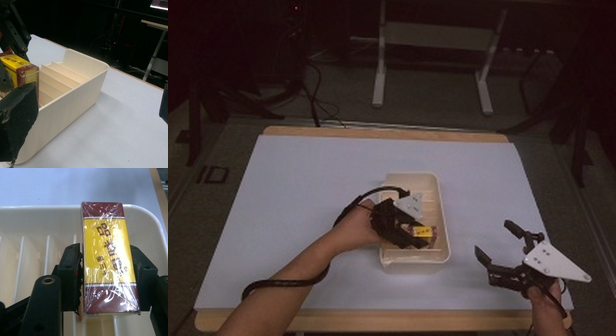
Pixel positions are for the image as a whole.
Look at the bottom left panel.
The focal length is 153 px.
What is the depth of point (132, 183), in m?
0.28
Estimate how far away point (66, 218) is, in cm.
13.7
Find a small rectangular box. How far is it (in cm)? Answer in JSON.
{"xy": [110, 257], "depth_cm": 6.3}
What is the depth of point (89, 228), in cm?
6.8
